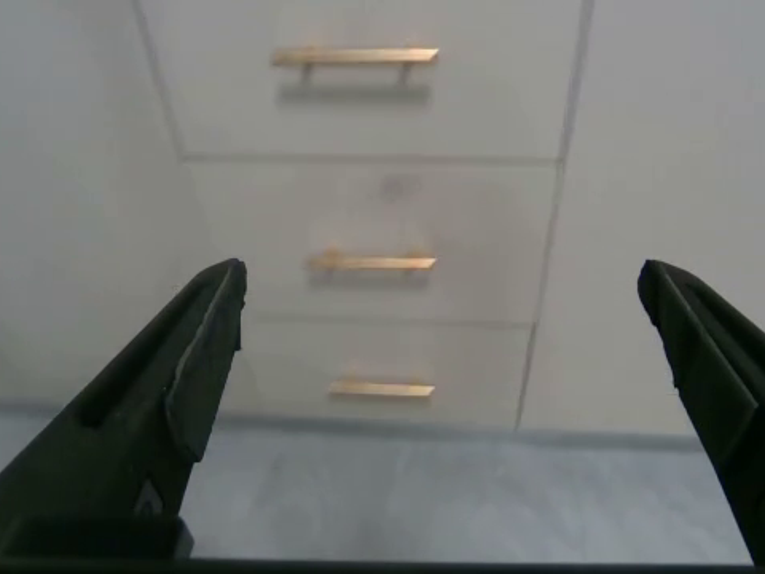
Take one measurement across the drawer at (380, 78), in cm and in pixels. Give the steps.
Real size ~ 38.4 cm
Edges: (163, 78), (568, 78)
Apparent size = 568 - 163 = 405 px
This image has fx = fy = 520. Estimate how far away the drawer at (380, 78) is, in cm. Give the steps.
Distance from the camera = focal length * real size / apparent size = 520 * 38.4 / 405 = 49.3 cm
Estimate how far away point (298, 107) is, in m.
0.507
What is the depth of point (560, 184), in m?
0.535
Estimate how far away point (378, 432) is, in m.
0.899
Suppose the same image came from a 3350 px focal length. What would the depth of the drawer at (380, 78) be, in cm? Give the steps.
Distance from the camera = focal length * real size / apparent size = 3350 * 38.4 / 405 = 317.6 cm
